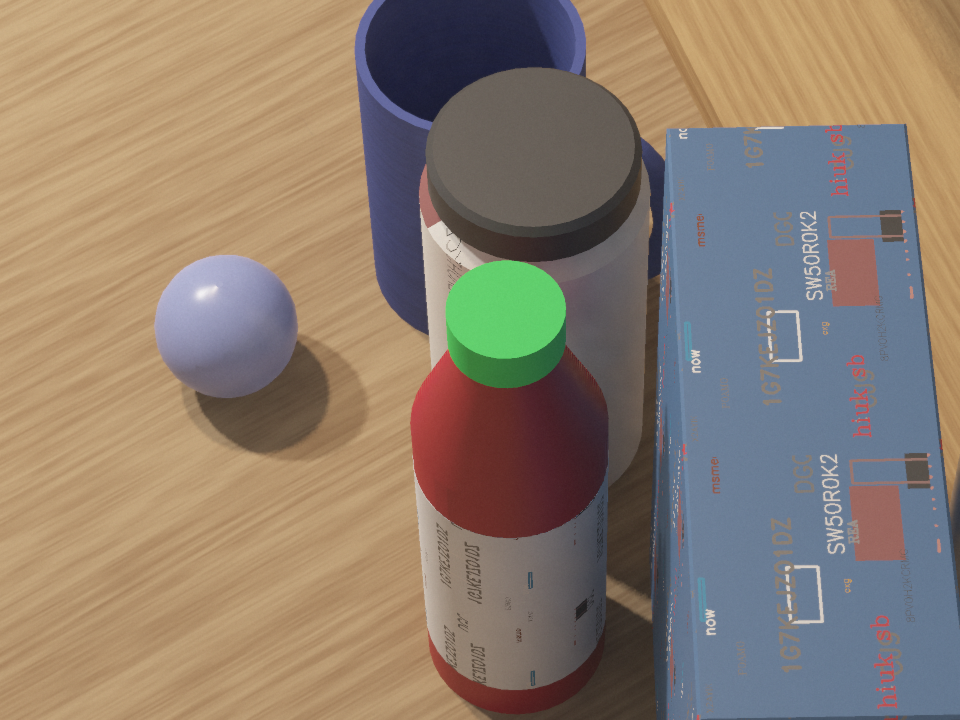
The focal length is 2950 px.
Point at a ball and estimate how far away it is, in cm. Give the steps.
Position in the image: (226, 326)
Edge pixels: (175, 376), (276, 275)
Size in the image = √((276 - 175)² + (376 - 275)²) = 143 px
Physical size ≈ 4.4 cm
Depth = focal length × physical size / size in the image = 2950 × 4.4 / 143 = 90.8 cm
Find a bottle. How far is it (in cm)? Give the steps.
Position in the image: (512, 496)
Edge pixels: (415, 487), (607, 487)
Size in the image = 607 - 415 = 192 px
Physical size ≈ 5.1 cm
Depth = focal length × physical size / size in the image = 2950 × 5.1 / 192 = 78.4 cm
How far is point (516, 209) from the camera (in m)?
0.782
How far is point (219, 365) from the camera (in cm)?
89.1
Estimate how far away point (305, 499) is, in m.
0.899
